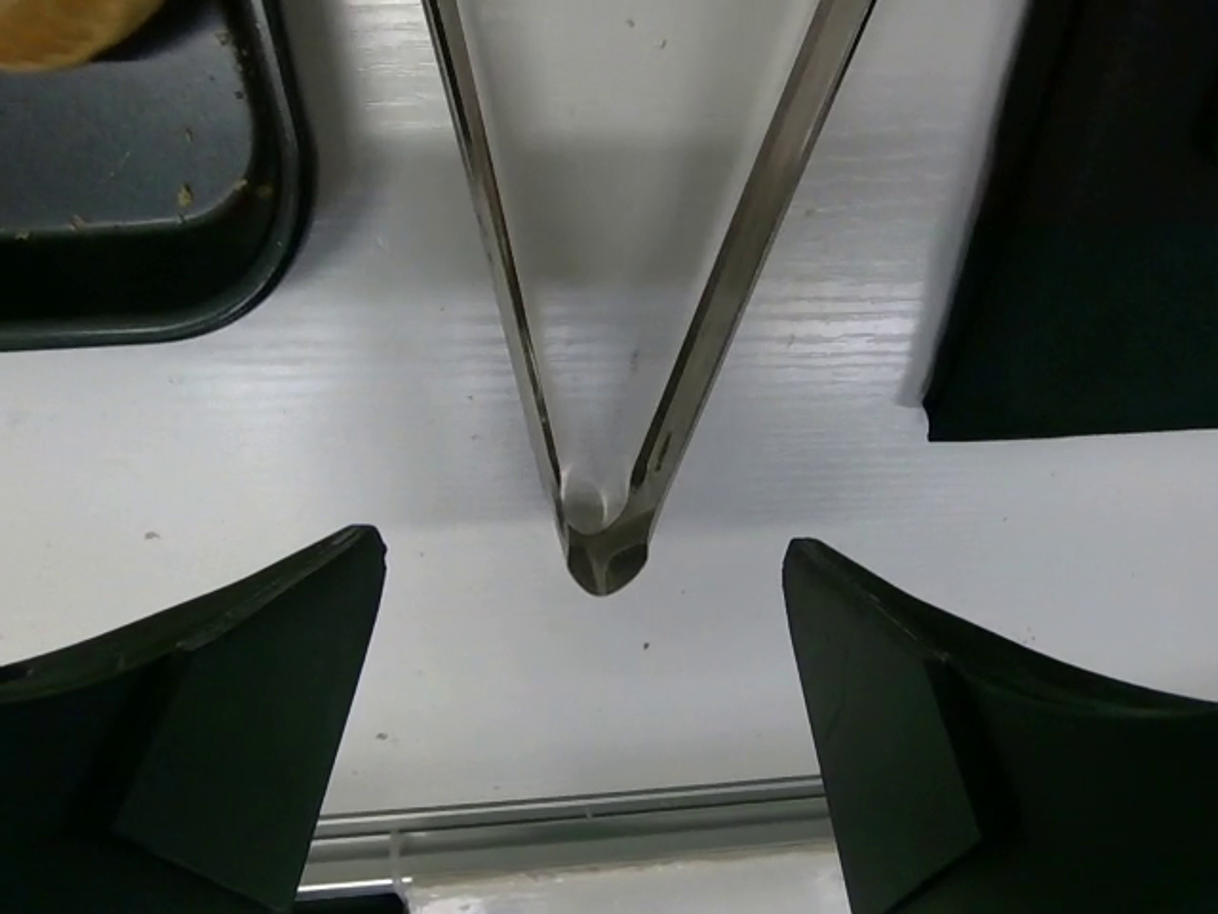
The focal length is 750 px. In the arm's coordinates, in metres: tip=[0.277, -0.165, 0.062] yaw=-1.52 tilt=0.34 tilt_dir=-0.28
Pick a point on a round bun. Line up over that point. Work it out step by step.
Round bun: at (44, 33)
Where the gripper would land: (564, 425)
Gap right in the image ≈ -0.077 m
Gap up in the image ≈ 0.089 m
Image right, in the arm's axes = (cos(yaw), sin(yaw)) = (cos(-1.52), sin(-1.52)) = (0.051, -0.999)
Image up, in the arm's axes = (-sin(yaw), cos(yaw)) = (0.999, 0.051)
Move = gap right × image right + gap up × image up = -0.077 × (0.051, -0.999) + 0.089 × (0.999, 0.051) = (0.085, 0.081) m
Goal = tip + move = (0.277, -0.165) + (0.085, 0.081) = (0.362, -0.084) m
Length of the move = √(0.085² + 0.081²) = 0.117 m
Already lined up (within 0.02 m)? 0.117 ≥ 0.02, so no
